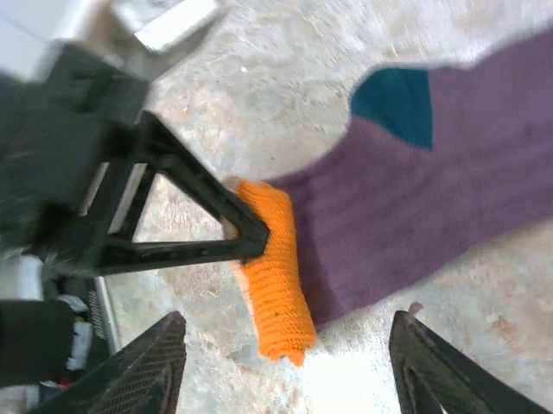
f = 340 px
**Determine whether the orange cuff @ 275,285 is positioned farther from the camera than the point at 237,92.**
No

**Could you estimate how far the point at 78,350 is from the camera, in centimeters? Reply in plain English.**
The distance between the lens and the point at 78,350 is 26.2 centimeters.

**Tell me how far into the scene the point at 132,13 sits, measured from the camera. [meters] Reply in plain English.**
The point at 132,13 is at a depth of 0.135 meters.

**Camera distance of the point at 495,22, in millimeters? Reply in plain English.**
The z-distance from the camera to the point at 495,22 is 169 millimeters.

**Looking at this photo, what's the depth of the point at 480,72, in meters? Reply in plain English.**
The range from the camera to the point at 480,72 is 0.167 meters.

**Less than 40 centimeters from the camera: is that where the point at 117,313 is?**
Yes

